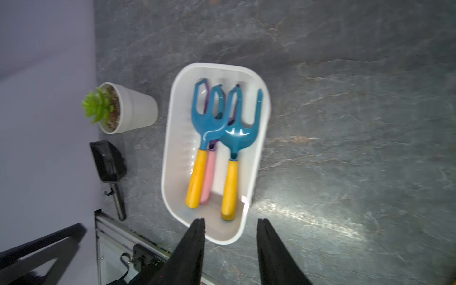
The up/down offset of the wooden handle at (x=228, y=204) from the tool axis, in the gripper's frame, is 12.5 centimeters down.
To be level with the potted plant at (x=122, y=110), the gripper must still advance 20.6 centimeters.
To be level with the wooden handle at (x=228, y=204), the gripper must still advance 13.4 centimeters.
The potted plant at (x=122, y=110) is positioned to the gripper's left.
